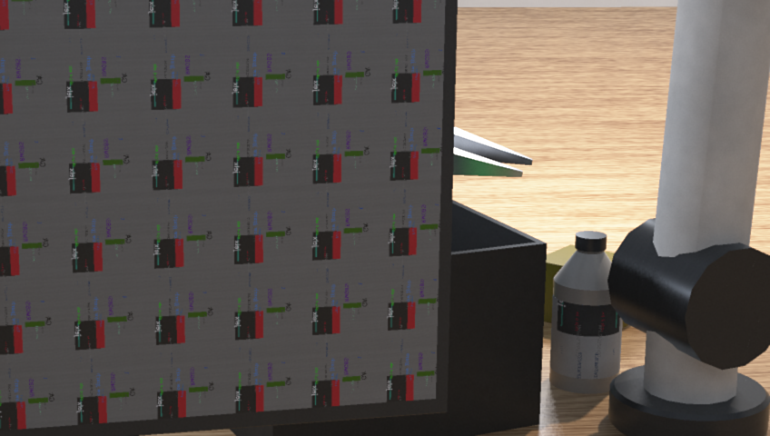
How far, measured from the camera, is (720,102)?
4.480 feet

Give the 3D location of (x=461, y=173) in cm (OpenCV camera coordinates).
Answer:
(8.7, -5.0, 183.9)

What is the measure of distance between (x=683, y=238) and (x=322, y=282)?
0.402m

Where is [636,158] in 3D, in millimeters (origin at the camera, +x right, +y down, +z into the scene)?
(401, -95, 2584)

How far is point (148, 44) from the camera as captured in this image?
106.5 cm

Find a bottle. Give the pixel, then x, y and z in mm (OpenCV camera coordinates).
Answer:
[585,321], at (189, 97, 1530)

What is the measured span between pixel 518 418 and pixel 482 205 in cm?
83.1

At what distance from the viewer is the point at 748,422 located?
4.638 ft

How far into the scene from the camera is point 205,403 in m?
1.135

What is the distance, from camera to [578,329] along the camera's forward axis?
5.032 feet

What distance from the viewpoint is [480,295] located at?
1.409 metres

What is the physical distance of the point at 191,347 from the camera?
44.20 inches

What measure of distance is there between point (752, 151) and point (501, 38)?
8.273 feet

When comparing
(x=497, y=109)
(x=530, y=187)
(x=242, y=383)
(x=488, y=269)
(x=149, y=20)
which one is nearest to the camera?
(x=149, y=20)

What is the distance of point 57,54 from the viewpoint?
1.052 meters

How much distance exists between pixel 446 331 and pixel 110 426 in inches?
9.68

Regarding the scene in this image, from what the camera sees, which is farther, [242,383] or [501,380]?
[501,380]

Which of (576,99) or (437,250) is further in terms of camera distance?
(576,99)
